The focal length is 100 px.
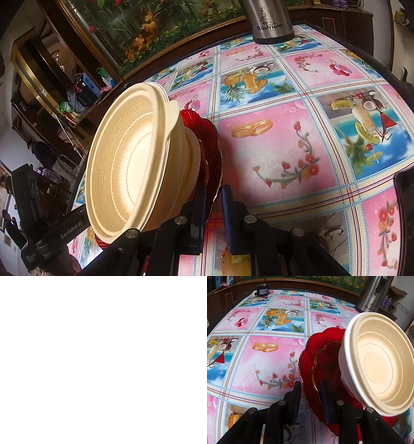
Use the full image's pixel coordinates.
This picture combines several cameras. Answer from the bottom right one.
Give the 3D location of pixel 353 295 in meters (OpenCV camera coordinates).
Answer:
(0.559, -0.837, 1.013)

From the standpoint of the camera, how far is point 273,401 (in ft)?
0.42

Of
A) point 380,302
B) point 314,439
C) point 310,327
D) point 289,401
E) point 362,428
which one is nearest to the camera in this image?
point 362,428

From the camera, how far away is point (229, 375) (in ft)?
0.43

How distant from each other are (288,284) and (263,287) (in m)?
0.79

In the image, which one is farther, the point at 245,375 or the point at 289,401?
the point at 245,375

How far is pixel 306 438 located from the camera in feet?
0.34

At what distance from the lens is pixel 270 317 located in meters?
0.25

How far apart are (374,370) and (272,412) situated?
5.67 inches

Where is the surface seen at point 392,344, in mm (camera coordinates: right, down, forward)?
(152, -27, 137)

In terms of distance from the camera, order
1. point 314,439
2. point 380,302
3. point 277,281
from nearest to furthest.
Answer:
point 314,439
point 380,302
point 277,281

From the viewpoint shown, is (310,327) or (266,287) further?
(266,287)

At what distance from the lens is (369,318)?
4.51 inches

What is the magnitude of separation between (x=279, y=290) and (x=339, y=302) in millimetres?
331

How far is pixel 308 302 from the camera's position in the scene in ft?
1.20

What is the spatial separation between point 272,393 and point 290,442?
0.08 m

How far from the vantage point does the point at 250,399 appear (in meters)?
0.12

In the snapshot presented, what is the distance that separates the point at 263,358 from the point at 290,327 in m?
0.11

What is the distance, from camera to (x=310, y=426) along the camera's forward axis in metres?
0.12

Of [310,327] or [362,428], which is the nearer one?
[362,428]

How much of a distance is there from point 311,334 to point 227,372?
19.9cm

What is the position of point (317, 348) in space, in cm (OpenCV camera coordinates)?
(1.0, -1.6, 13.9)

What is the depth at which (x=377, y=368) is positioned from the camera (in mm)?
132
